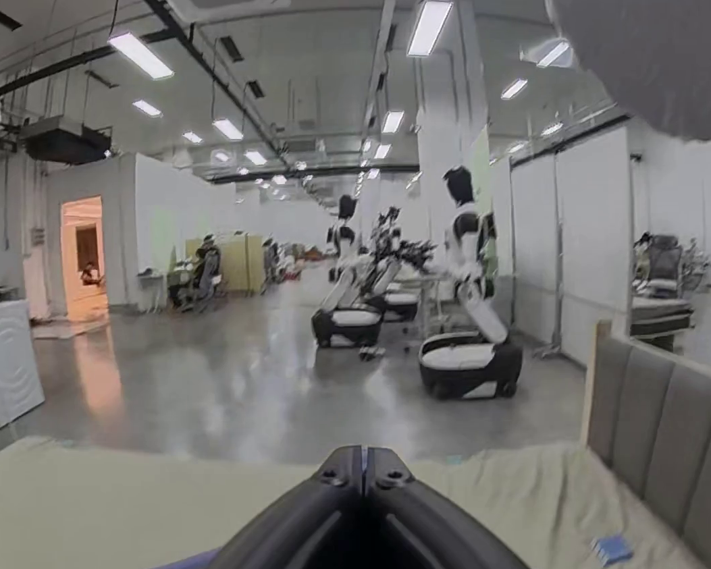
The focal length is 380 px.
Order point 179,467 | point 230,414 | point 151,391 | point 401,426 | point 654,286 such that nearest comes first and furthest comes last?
point 179,467 → point 401,426 → point 230,414 → point 151,391 → point 654,286

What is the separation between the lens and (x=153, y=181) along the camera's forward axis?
706.8 centimetres

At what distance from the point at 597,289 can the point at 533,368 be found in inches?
33.67

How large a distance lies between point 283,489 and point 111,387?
2.860 meters

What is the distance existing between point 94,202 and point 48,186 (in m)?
1.220

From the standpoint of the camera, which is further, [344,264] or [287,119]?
[287,119]

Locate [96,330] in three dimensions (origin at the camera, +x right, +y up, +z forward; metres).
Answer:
(-4.147, -0.715, 5.252)

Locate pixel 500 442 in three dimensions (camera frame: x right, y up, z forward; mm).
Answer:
(787, -855, 1877)

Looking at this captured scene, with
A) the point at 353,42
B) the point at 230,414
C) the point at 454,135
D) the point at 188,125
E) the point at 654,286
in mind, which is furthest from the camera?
the point at 188,125

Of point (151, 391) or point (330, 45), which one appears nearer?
point (151, 391)

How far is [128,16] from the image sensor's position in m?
4.240

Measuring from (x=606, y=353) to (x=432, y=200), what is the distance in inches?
210.68

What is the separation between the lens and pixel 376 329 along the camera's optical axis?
3956mm

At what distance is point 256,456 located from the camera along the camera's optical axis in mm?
1925

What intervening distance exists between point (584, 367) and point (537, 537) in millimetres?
2607

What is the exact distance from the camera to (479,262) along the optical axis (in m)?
2.400

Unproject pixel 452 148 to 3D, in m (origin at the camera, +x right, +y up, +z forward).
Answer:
(1.569, 2.204, 5.869)

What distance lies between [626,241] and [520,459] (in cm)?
189.5

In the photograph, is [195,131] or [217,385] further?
[195,131]

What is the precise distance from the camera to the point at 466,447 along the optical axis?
6.135 feet

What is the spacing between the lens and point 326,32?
625.0 cm

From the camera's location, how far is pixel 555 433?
1.875 metres

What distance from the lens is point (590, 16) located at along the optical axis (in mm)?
796
